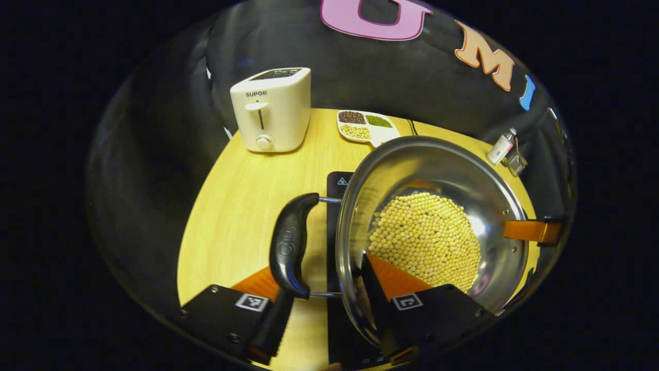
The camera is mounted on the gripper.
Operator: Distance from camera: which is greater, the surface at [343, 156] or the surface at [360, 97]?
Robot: The surface at [360, 97]
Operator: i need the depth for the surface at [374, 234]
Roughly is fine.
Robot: Roughly 17 centimetres
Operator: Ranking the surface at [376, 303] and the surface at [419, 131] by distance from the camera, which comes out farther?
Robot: The surface at [419, 131]
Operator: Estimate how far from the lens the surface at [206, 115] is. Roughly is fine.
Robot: Roughly 37 centimetres
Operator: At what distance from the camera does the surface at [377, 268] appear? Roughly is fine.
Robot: Roughly 10 centimetres
